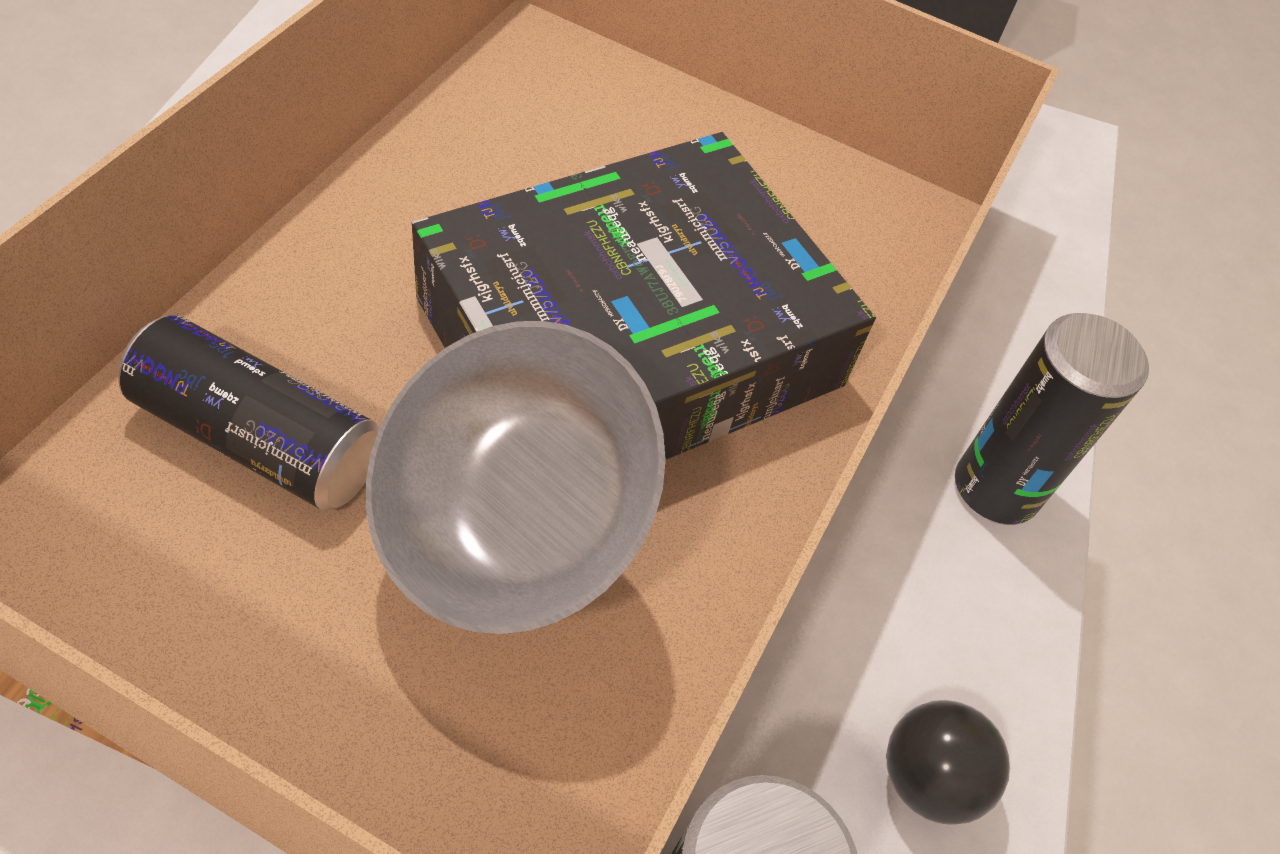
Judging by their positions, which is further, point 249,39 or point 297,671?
point 249,39

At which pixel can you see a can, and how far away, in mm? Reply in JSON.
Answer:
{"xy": [248, 410], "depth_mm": 557}

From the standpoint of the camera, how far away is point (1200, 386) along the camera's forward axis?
1.561 m

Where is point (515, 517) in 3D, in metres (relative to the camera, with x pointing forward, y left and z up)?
(0.537, 0.061, -0.044)

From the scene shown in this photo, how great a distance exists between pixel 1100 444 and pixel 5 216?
4.899 ft

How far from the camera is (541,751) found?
1.732 feet

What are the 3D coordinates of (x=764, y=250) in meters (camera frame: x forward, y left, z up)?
(0.644, -0.073, 0.103)

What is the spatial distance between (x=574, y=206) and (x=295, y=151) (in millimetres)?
188

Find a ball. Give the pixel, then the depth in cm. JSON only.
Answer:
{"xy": [948, 762], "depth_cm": 49.8}

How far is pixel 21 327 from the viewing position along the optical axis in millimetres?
549

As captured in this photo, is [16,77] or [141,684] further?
[16,77]

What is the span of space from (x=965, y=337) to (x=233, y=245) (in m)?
0.468

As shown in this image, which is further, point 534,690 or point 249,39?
point 249,39

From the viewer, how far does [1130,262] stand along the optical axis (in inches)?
66.52

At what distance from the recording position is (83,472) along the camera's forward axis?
1.908 feet

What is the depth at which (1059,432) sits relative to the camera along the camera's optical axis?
0.561 metres

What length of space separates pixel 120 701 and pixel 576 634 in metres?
0.221

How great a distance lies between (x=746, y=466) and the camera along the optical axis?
0.637 m

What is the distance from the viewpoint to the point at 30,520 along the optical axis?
563mm
